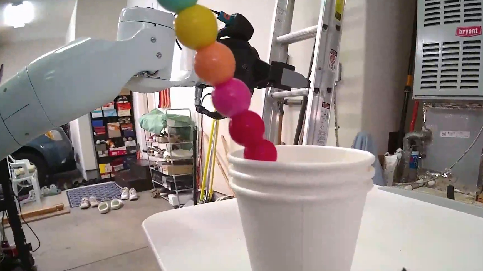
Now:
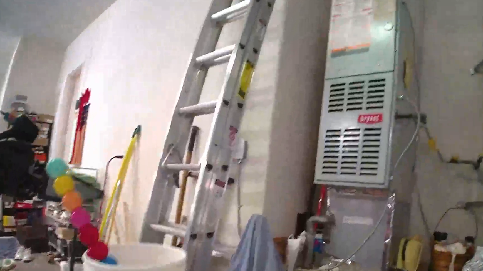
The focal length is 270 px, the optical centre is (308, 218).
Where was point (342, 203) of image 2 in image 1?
[439, 118]
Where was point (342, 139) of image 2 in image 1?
[440, 52]
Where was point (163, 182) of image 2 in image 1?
[270, 110]
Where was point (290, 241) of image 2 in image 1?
[387, 157]
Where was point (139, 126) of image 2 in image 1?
hidden
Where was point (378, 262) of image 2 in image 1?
[475, 175]
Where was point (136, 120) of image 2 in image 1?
hidden
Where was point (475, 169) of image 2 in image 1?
out of view
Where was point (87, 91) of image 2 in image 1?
hidden
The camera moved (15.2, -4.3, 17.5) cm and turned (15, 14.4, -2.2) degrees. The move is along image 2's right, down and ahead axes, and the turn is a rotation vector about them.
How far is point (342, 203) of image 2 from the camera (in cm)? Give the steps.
In image 1: (439, 118)
Lens distortion: too large to triangulate
Depth by eye ~ 141.9 cm
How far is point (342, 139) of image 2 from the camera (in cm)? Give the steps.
In image 1: (440, 52)
Lens distortion: too large to triangulate
Depth by eye ~ 124.4 cm
